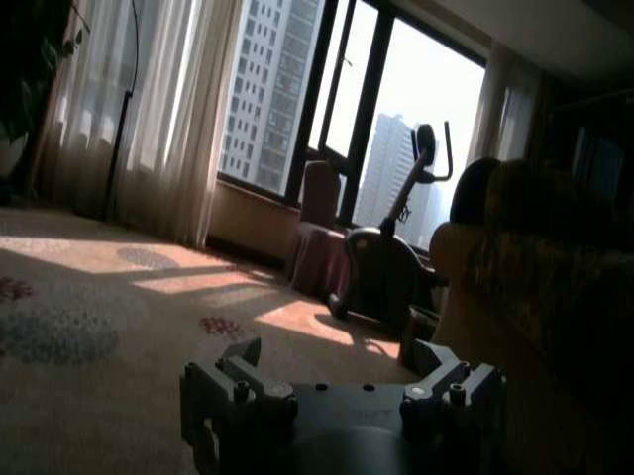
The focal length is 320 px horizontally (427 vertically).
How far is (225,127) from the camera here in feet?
9.926

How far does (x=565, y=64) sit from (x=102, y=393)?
406.9 centimetres

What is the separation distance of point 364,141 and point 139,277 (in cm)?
236.7

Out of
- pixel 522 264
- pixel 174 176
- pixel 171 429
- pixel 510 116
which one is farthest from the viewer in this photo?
pixel 510 116

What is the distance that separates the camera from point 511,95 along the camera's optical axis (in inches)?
139.15

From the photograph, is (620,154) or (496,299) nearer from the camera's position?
(496,299)

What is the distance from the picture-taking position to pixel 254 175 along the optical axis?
316.3 centimetres

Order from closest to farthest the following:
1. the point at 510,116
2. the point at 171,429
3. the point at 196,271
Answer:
the point at 171,429 → the point at 196,271 → the point at 510,116

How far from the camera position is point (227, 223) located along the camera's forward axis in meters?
2.985

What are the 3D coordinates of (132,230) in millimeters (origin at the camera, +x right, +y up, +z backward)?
(-1505, 62, -2541)

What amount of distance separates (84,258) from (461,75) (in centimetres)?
366.2

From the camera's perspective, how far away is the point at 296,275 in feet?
8.508

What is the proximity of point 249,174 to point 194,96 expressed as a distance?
2.324 ft

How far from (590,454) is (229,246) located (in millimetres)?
2694

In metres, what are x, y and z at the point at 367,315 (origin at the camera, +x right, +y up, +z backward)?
(0.347, -0.427, -2.443)

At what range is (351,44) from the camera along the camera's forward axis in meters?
3.257

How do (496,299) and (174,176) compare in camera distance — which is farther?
(174,176)

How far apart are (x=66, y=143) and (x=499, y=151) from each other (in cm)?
410.2

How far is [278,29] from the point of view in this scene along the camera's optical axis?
3086 mm

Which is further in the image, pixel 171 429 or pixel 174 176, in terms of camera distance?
pixel 174 176

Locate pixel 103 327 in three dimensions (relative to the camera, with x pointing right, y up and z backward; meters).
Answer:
(-0.765, -0.229, -1.119)

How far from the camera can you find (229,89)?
3009 millimetres

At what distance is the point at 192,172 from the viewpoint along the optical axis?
2775mm
